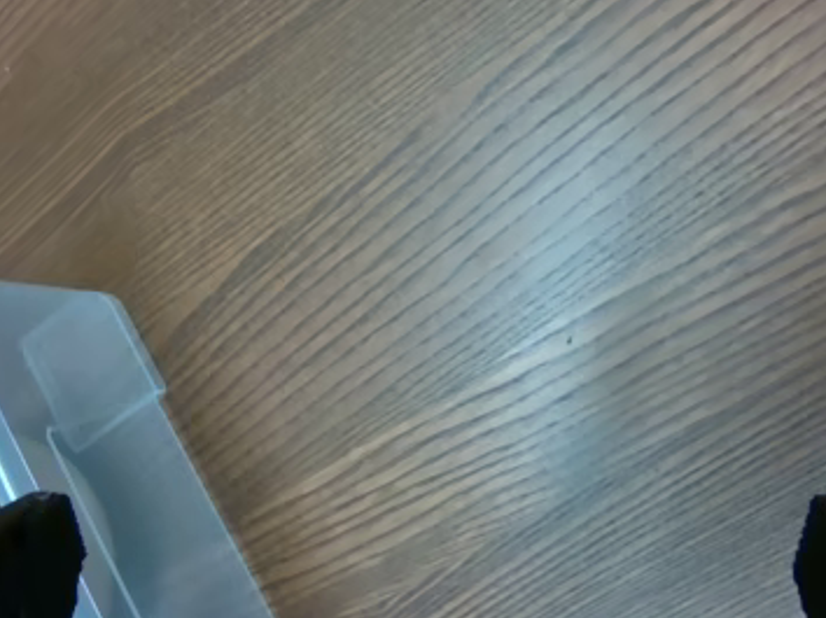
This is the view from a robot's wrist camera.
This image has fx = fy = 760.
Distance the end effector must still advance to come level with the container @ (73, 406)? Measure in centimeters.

The fingertips would come level with the container @ (73, 406) after a forward move of 28 cm.

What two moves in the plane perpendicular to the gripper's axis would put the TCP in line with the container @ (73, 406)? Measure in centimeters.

The sideways and vertical offset from the gripper's axis to the container @ (73, 406) is 20 cm left and 18 cm down.

